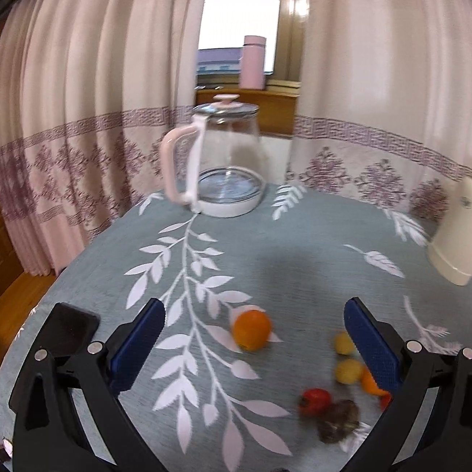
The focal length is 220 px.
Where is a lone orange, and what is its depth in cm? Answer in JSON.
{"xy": [251, 330], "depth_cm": 19.5}
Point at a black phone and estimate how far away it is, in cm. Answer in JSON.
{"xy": [69, 326], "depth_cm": 17.4}
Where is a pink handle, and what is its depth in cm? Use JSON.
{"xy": [169, 162], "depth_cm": 29.9}
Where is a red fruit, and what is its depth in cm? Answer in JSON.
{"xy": [313, 401], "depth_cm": 14.4}
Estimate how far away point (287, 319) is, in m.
0.236
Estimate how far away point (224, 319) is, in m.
0.230
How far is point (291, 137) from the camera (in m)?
0.514
